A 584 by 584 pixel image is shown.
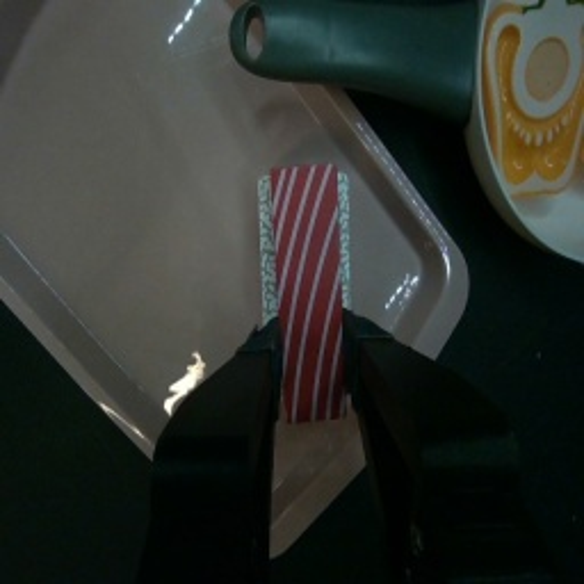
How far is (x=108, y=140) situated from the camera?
164 mm

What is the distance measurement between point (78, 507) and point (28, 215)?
112 mm

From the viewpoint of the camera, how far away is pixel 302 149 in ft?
0.541

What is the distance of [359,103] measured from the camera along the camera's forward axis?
0.161m

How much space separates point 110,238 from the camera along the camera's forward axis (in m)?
0.168

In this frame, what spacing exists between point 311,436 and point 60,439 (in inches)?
4.97

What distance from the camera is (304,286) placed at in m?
0.132

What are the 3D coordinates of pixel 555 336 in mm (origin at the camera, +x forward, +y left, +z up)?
(173, -128, -17)

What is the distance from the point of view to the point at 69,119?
0.537ft

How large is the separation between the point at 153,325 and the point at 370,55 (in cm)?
12.9

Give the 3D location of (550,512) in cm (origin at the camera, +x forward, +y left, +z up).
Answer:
(18.2, -13.2, -8.5)

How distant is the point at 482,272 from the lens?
0.170m

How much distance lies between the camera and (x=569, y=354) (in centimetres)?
17.4

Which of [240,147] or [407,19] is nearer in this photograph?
[407,19]

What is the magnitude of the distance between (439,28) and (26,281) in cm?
19.3

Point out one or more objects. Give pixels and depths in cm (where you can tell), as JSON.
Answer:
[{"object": "pink tray", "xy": [138, 208], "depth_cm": 16.7}, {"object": "salmon sushi", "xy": [304, 263]}]

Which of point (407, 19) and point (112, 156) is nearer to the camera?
point (407, 19)
